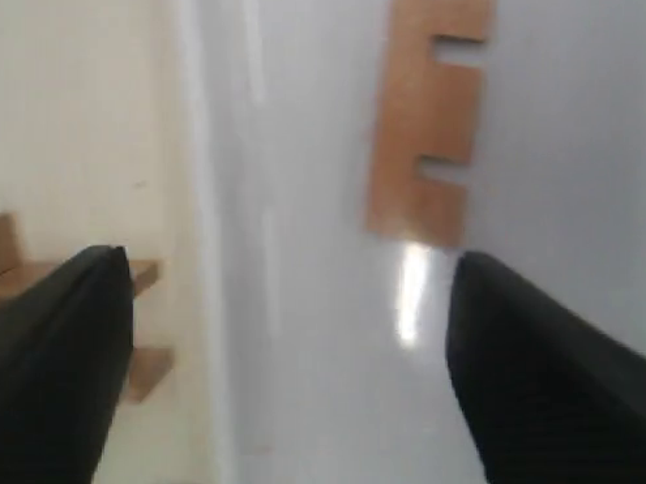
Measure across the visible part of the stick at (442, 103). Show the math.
True span ≈ 2.6 cm
Edges: (379, 96), (478, 108)
Apparent span = √((478 − 379)² + (108 − 96)²) = 100 px
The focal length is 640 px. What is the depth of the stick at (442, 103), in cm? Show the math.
Depth = focal length × true span / apparent span = 640 × 2.6 / 100 = 16.6 cm
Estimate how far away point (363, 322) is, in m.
0.191
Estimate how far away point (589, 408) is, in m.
0.069
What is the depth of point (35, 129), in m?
0.210
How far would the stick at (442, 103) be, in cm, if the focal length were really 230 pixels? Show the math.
Depth = focal length × true span / apparent span = 230 × 2.6 / 100 = 6.0 cm
